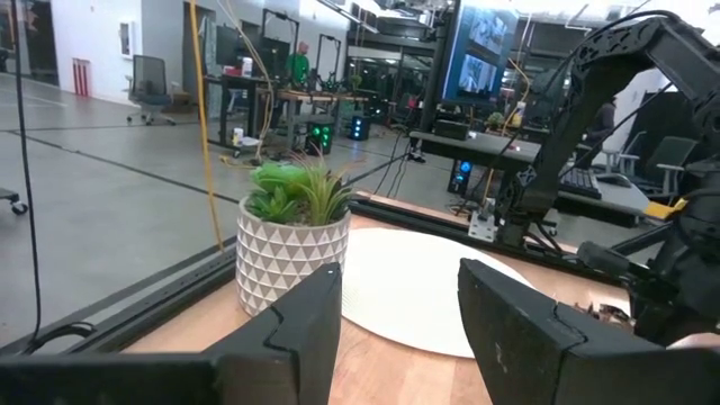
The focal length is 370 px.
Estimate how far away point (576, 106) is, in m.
0.57
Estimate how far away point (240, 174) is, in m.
3.75
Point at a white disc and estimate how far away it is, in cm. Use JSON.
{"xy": [401, 262], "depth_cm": 61.8}
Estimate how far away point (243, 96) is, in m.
4.87
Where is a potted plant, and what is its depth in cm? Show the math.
Position in the image: (294, 221)
Endpoints: (237, 235), (346, 239)
Size in the image = sqrt((346 - 237)**2 + (239 - 235)**2) = 109 px
Real size ~ 12.1 cm
Distance from the camera = focal length * real size / size in the image = 370 * 12.1 / 109 = 41.1 cm
